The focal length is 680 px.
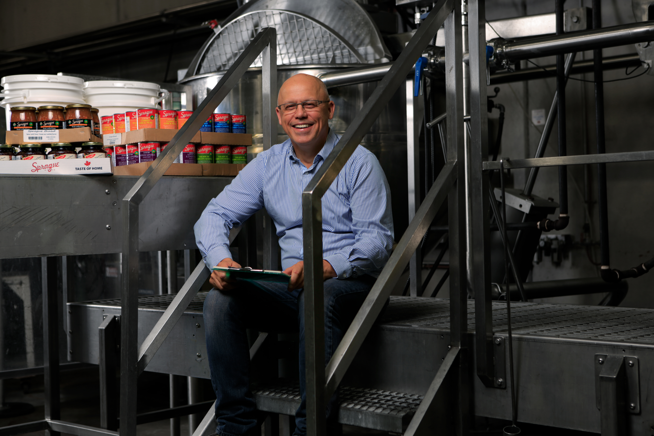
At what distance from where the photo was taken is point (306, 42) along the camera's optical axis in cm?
340

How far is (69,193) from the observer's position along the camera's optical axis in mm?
1960

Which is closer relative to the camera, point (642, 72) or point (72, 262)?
point (642, 72)

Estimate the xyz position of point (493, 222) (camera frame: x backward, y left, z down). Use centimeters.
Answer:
(-332, -82, 2)

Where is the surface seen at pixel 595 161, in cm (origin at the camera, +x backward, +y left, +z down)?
(-159, -63, -13)

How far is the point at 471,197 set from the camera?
220cm

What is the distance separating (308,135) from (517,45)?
0.90m

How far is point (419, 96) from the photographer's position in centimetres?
307

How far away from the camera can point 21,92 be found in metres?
2.32

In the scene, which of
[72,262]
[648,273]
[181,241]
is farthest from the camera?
[72,262]

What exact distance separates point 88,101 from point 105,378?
1026mm

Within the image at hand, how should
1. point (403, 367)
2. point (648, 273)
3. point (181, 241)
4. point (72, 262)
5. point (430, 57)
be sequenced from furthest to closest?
point (72, 262)
point (648, 273)
point (430, 57)
point (181, 241)
point (403, 367)

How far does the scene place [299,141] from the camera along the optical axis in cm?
204

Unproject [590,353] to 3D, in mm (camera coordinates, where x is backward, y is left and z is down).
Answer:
(-1571, -613, 315)

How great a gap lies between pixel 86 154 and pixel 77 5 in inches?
163

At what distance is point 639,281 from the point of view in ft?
12.2

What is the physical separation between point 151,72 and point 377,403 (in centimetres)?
488

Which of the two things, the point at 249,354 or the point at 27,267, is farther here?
the point at 27,267

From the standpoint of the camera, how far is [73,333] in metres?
2.70

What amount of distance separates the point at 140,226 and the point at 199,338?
1.38ft

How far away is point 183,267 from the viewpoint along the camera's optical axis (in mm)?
4500

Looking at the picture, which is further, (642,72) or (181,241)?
(642,72)

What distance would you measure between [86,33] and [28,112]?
369cm
